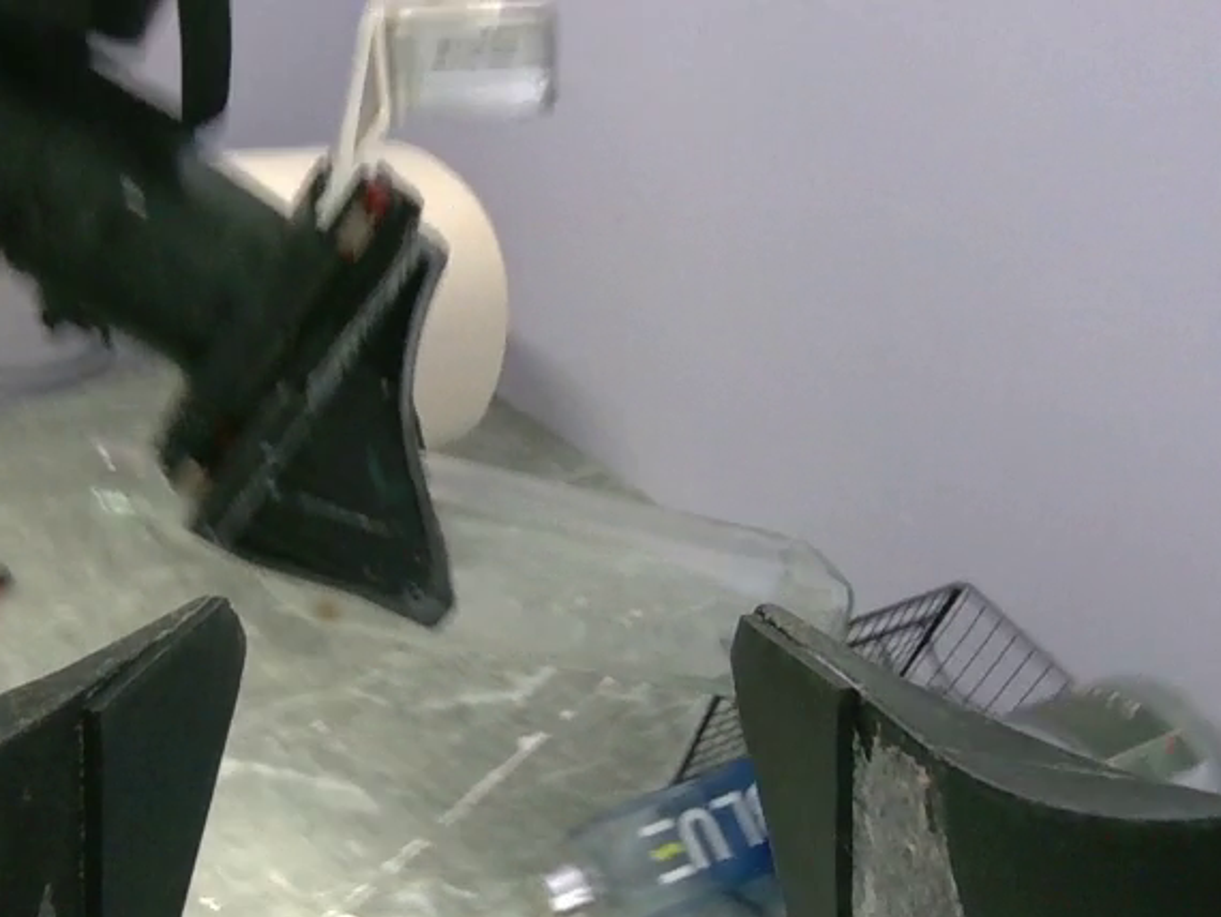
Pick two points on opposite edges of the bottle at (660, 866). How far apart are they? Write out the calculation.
True size ≈ 5.9 cm
Edge pixels: (634, 800), (679, 913)
Size in pixels = sqrt((679 - 634)^2 + (913 - 800)^2) = 122 px
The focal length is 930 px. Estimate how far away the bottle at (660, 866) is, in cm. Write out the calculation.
Distance from the camera = focal length * true size / size in pixels = 930 * 5.9 / 122 = 45.0 cm
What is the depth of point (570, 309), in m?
0.830
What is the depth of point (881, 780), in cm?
8.9
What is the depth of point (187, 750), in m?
0.129
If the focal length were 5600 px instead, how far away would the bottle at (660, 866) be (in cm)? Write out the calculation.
Distance from the camera = focal length * true size / size in pixels = 5600 * 5.9 / 122 = 270.8 cm
